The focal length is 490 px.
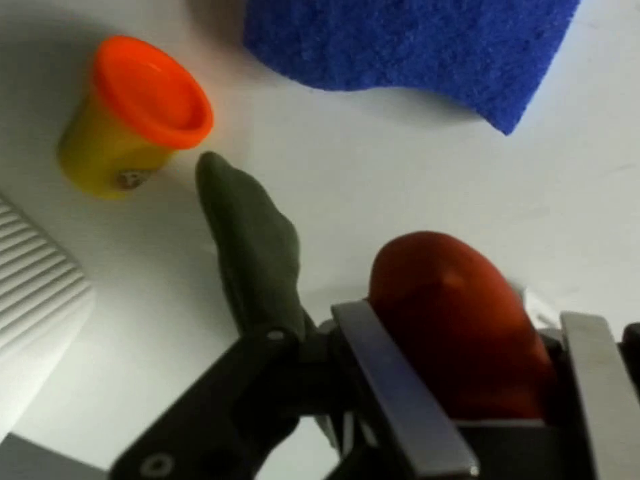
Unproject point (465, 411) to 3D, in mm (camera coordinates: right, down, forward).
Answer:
(29, 34, 98)

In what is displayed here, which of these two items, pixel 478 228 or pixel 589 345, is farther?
pixel 478 228

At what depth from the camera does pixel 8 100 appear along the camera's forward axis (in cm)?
24.4

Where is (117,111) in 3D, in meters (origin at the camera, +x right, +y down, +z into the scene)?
(-0.074, -0.047, 0.180)

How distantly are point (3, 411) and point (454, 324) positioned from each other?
0.757 ft

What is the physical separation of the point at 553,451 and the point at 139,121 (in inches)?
6.51

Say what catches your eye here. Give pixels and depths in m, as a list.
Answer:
- yellow tub (138, 119): 0.182 m

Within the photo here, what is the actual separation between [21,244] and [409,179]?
0.663 ft

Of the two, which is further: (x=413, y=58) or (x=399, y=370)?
(x=413, y=58)

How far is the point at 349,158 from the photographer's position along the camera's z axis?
0.217 meters

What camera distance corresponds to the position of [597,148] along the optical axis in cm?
19.4

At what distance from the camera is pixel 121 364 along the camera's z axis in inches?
11.64

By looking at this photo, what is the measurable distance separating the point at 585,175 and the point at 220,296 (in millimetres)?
180

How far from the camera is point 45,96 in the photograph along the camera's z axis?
239 millimetres

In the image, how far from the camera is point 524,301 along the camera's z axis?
0.222 metres

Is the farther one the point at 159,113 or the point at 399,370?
the point at 159,113

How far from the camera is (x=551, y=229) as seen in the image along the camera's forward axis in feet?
0.688

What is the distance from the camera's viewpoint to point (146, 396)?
0.301 metres
